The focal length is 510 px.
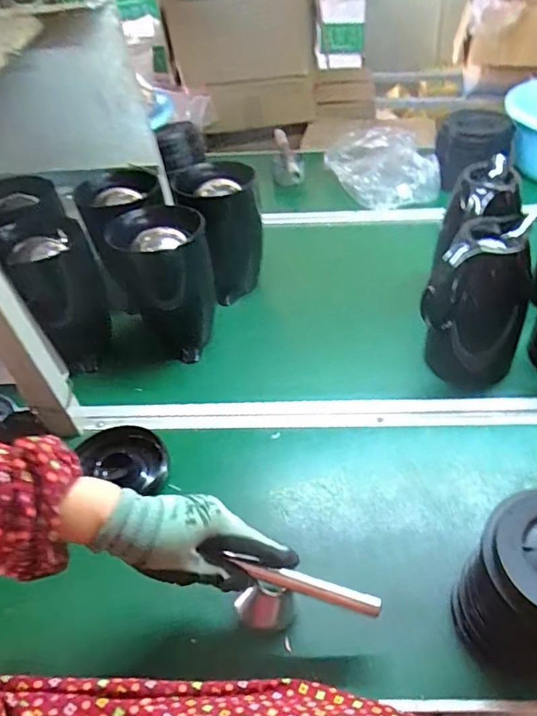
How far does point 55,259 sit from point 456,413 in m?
0.562

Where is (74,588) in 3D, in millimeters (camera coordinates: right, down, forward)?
(-204, 247, 539)

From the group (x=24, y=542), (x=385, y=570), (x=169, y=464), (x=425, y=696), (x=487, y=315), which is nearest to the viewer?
(x=24, y=542)

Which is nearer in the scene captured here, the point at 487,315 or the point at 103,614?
the point at 103,614

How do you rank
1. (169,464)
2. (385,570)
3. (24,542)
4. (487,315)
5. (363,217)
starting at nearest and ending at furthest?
(24,542) < (385,570) < (169,464) < (487,315) < (363,217)

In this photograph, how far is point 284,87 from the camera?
5.487 ft

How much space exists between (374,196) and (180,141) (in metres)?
0.418

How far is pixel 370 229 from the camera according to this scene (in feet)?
3.353

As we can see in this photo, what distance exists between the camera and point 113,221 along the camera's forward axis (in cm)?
77.7

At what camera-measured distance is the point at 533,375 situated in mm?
682

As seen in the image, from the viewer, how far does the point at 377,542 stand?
0.532 m

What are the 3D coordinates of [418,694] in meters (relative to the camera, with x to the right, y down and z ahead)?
(0.137, 0.308, 0.418)

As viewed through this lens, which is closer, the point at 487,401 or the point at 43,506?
the point at 43,506

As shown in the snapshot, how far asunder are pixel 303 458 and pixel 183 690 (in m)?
0.309

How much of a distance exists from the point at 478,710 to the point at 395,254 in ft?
2.588

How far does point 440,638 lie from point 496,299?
46.5 cm

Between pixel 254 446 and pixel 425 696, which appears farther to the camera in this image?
pixel 254 446

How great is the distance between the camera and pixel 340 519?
1.848ft

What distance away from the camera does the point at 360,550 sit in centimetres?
53.0

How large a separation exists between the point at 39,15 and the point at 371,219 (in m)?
0.616

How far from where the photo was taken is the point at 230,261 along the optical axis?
38.65 inches

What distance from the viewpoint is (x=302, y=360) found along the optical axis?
92.0 cm

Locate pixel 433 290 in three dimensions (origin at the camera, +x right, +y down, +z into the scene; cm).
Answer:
(20.5, -8.0, 61.3)
